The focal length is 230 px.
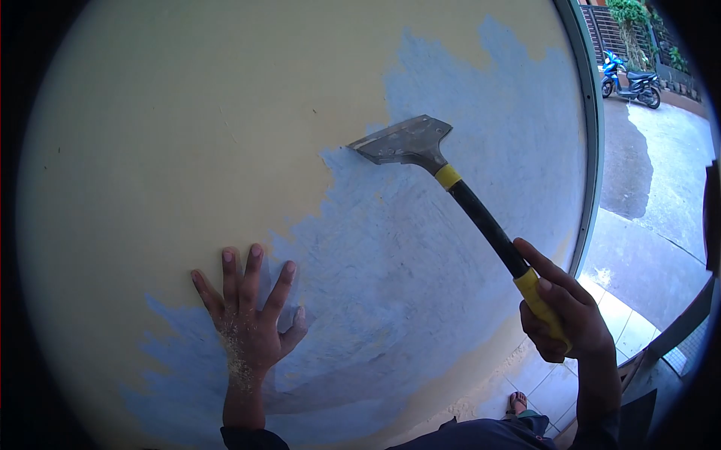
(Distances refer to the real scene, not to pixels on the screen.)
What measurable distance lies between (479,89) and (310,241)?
0.985 feet

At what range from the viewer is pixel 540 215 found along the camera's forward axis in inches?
18.19

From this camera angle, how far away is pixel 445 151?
271mm

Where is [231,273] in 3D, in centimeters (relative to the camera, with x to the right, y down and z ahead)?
(-14.4, 5.6, 20.5)

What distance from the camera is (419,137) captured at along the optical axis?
0.221 m

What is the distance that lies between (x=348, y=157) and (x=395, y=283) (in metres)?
0.188

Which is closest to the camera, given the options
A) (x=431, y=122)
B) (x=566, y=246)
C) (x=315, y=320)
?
(x=431, y=122)

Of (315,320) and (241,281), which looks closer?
(241,281)

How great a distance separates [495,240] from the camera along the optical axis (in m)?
0.190

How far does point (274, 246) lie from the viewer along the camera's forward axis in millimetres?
227

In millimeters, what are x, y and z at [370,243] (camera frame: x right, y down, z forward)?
(1, 28, 274)

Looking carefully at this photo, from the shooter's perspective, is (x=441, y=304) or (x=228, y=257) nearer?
(x=228, y=257)

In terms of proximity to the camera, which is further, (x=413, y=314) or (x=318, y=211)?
(x=413, y=314)

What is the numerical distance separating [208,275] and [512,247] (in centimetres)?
31.2

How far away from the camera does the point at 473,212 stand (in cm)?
19.9

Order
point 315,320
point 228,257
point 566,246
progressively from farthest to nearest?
1. point 566,246
2. point 315,320
3. point 228,257

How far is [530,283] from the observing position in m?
0.169

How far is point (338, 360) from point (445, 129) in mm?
382

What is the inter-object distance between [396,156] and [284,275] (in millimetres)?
167

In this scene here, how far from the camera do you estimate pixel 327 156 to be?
0.716ft

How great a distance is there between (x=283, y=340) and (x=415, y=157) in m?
0.257

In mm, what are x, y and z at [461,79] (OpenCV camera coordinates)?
(120, -184, 244)

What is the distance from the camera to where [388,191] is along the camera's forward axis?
25.9 centimetres
